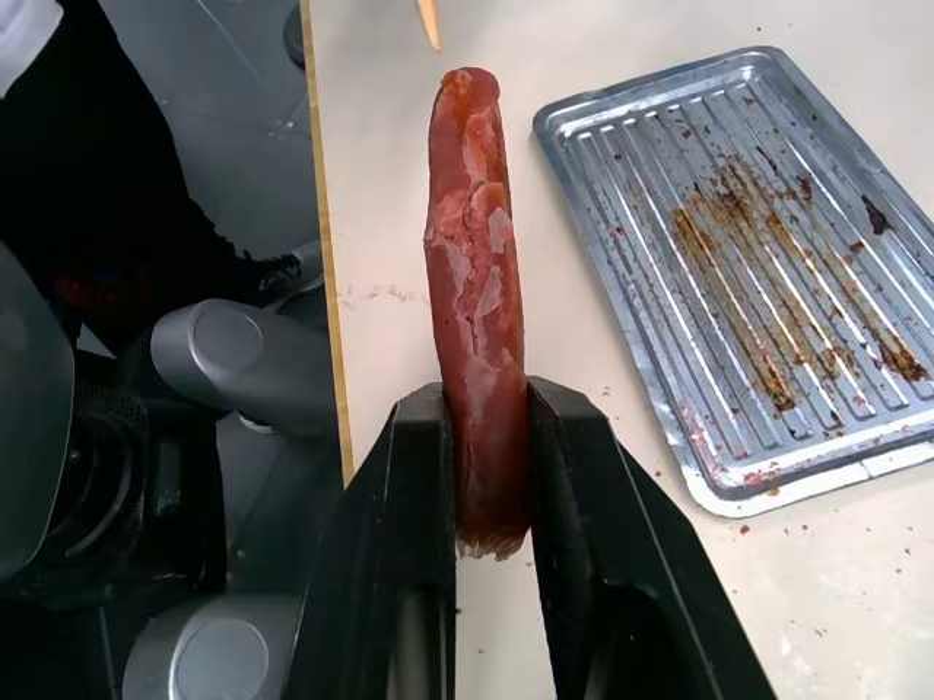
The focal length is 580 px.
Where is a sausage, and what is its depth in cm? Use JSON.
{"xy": [469, 232], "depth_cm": 9.1}
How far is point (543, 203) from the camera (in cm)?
28.2
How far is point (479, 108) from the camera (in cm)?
10.4
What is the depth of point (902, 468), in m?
0.19
